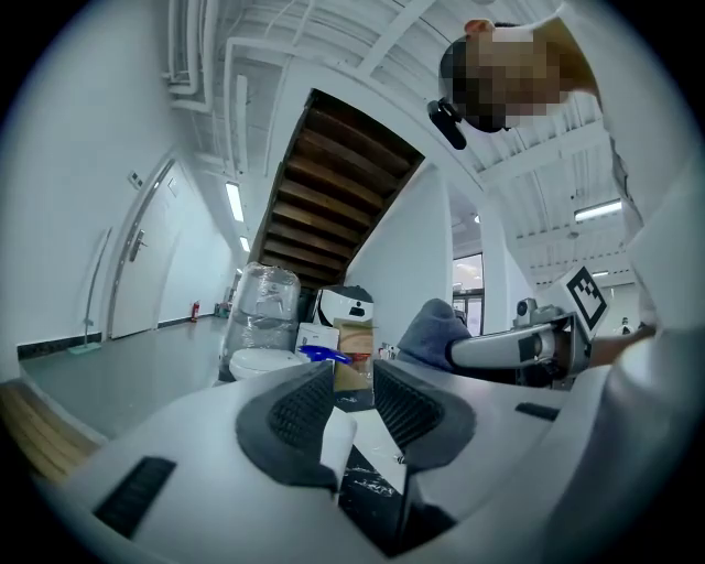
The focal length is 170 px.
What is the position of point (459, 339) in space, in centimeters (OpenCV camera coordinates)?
(10.7, 5.9, 14.2)

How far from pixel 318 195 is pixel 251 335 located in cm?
155.0

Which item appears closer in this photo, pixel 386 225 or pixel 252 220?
pixel 386 225

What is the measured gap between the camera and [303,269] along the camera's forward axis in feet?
7.949

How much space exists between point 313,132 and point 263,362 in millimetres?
1943

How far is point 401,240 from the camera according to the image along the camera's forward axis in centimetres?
169.8

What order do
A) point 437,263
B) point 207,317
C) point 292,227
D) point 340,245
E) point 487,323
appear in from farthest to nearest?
point 207,317, point 340,245, point 292,227, point 487,323, point 437,263

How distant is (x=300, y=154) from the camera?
140.7 cm

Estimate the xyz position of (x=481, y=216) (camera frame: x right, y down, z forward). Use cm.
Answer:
(162.4, -80.2, 169.0)

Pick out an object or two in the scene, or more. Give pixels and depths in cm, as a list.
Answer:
- wooden staircase (331, 186): 166.7 cm

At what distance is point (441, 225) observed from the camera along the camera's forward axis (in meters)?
1.283

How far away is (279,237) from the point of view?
2020mm

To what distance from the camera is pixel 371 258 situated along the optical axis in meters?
2.145

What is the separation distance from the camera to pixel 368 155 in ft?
4.855

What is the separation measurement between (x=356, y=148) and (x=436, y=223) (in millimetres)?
1093

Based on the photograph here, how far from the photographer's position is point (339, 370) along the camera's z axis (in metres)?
1.048

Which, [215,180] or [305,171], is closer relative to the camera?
[305,171]

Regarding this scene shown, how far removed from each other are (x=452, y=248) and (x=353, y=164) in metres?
1.244
